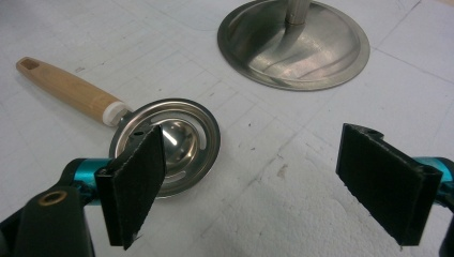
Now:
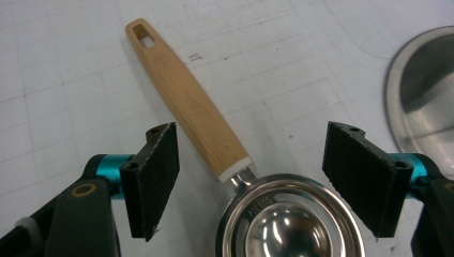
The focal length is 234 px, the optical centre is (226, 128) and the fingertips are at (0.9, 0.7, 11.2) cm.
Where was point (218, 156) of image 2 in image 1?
[98, 106]
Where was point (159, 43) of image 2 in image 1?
[43, 64]
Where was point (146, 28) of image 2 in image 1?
[32, 60]
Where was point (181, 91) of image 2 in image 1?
[63, 82]
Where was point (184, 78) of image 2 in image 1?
[66, 75]
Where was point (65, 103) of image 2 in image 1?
out of view
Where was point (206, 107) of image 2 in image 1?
[84, 84]
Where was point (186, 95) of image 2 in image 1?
[68, 82]
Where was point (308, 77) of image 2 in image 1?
[165, 54]
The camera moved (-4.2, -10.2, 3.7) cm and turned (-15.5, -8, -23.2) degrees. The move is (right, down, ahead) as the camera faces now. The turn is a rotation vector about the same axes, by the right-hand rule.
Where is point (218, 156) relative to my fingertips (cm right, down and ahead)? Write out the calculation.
Match in image 1: (98, 106)
Lens distortion: small
Corrected for the turn = (98, 106) rotated by (15.5, 8, 23.2) degrees = (160, -1)
Disparity in y = -1 − 156 = -157 px
Pixels from centre = -1 − 128 = -129 px
Depth = (focal length × move down − pixels from centre × move ahead) / disparity = (234 × (-10.2) − (-129) × 3.7) / (-157) = (-2386.8 − (-477.3)) / (-157) = -1909.5 / (-157) = 12.2 cm
Right of the camera = (x − centre x) × depth / focal length = (218 − 226) × 12.2 / 234 = -0.4 cm
Down from the camera = (y − centre y) × depth / focal length = (156 − 128) × 12.2 / 234 = 1.5 cm
Offset = (right, down, depth) − fingertips = (-0.4, 1.5, 12.2) − (0.9, 0.7, 11.2) = (-1.3, 0.8, 1.0) cm
Would the fingertips close on that exact spot? maybe
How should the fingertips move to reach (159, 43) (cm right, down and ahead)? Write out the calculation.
Match in image 1: (43, 64)
Lens distortion: small
Corrected for the turn = (43, 64) rotated by (15.5, 8, 23.2) degrees = (120, -69)
Disparity in y = -69 − 43 = -112 px
Pixels from centre = -69 − 128 = -197 px
Depth = (focal length × move down − pixels from centre × move ahead) / disparity = (234 × (-10.2) − (-197) × 3.7) / (-112) = (-2386.8 − (-728.9)) / (-112) = -1657.9 / (-112) = 14.8 cm
Right of the camera = (x − centre x) × depth / focal length = (159 − 226) × 14.8 / 234 = -4.2 cm
Down from the camera = (y − centre y) × depth / focal length = (43 − 128) × 14.8 / 234 = -5.4 cm
Offset = (right, down, depth) − fingertips = (-4.2, -5.4, 14.8) − (0.9, 0.7, 11.2) = (-5.1, -6.1, 3.6) cm
Would the fingertips close on that exact spot? no
